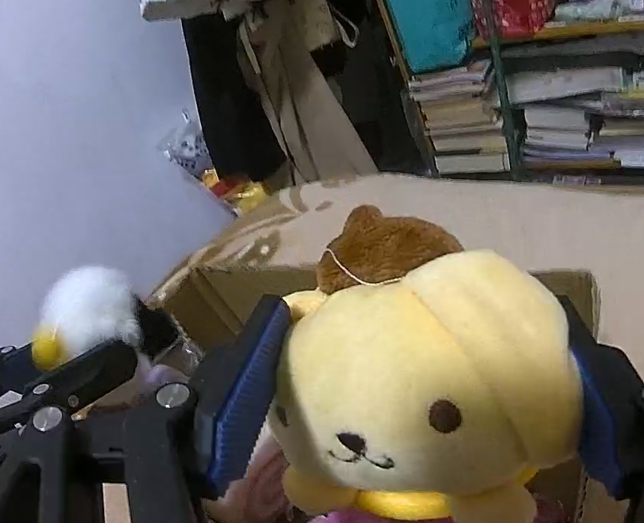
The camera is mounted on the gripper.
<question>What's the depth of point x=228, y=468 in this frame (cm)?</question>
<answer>7.7 centimeters</answer>
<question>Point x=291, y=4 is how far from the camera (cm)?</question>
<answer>99.9 centimeters</answer>
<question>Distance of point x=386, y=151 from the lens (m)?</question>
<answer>1.207 meters</answer>
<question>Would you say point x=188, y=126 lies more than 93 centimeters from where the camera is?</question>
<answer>yep</answer>
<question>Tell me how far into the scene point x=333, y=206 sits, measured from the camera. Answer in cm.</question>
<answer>53.8 centimeters</answer>
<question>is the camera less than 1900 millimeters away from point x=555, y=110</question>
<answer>yep</answer>
